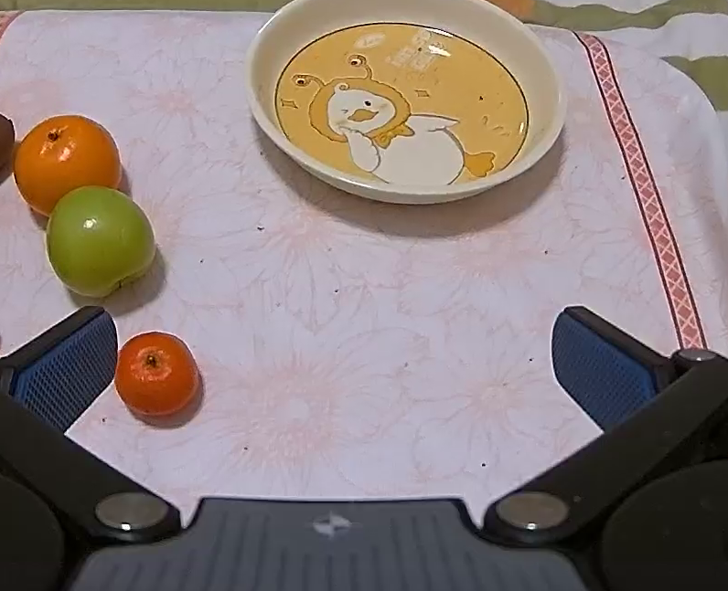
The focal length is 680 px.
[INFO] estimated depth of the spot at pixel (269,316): 34.3 centimetres
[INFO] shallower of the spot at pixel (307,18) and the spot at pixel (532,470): The spot at pixel (532,470)
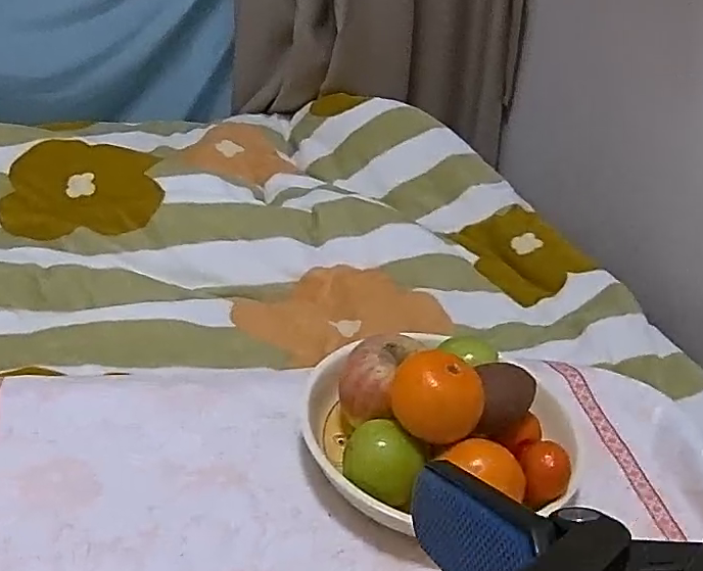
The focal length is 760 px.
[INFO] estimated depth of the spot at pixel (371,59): 148.6 centimetres
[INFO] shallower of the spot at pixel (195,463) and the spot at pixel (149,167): The spot at pixel (195,463)
